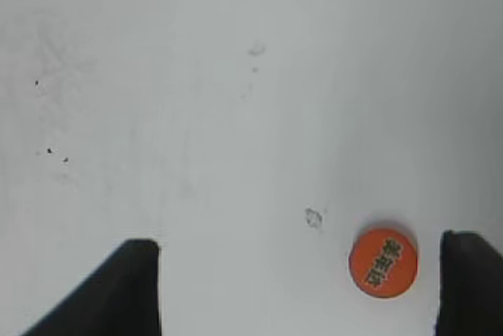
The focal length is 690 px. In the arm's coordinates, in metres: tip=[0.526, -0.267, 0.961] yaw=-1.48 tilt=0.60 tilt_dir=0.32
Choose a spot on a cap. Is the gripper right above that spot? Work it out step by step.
Cap: pixel (382, 260)
Spot straight below the gripper: (356, 267)
Offset right in the image ≈ 0.011 m
Offset up in the image ≈ 0.002 m
Image right, in the arm's axes = (cos(yaw), sin(yaw)) = (cos(-1.48), sin(-1.48)) = (0.091, -0.996)
Image up, in the arm's axes = (-sin(yaw), cos(yaw)) = (0.996, 0.091)
Move = offset right × image right + offset up × image up = 0.011 × (0.091, -0.996) + 0.002 × (0.996, 0.091) = (0.003, -0.011) m
Goal = tip + move = (0.526, -0.267) + (0.003, -0.011) = (0.529, -0.278) m
Length of the move = √(0.003² + (-0.011)²) = 0.011 m
Lined up (within 0.02 m)? 0.011 < 0.02, so yes
